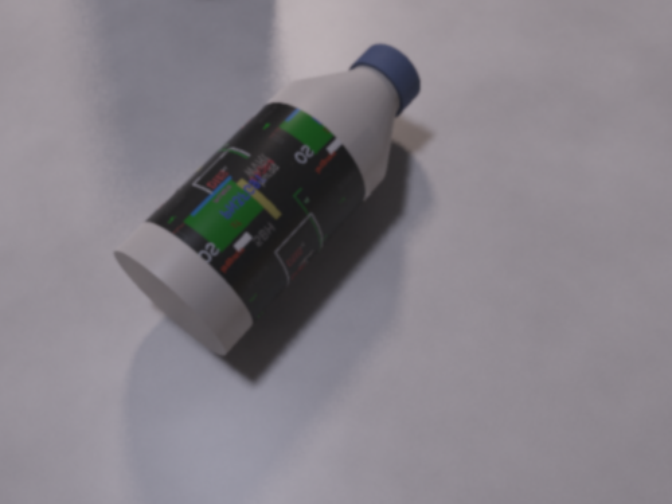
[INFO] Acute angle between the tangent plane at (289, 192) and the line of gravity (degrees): 54
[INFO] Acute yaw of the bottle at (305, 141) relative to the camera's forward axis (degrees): 43
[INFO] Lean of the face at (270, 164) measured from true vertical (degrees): 79
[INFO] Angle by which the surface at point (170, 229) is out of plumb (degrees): 79
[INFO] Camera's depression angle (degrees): 60
